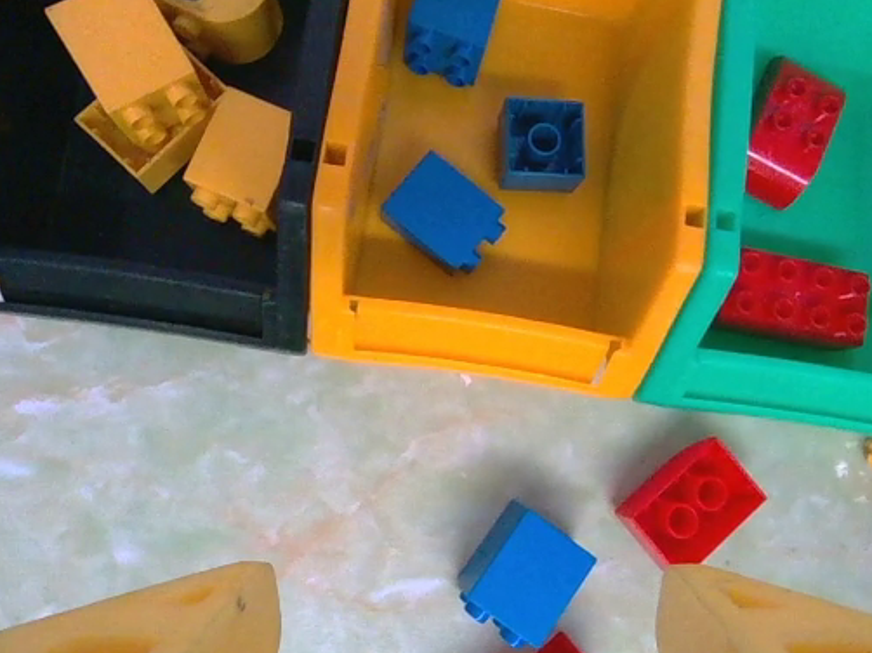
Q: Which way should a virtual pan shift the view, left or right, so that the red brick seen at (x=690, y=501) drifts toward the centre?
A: right
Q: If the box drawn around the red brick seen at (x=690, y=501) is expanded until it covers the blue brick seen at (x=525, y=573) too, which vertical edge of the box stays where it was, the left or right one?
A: right
